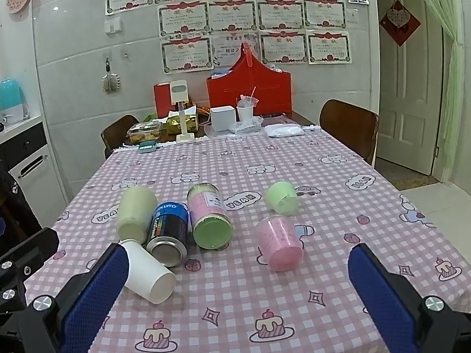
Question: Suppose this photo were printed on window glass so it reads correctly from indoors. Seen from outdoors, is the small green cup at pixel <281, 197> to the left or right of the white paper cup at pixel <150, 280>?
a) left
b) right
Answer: a)

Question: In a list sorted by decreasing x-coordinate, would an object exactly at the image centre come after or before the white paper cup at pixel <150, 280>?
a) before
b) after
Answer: a)

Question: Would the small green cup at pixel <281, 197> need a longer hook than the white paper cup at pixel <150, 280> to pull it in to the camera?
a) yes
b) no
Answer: a)

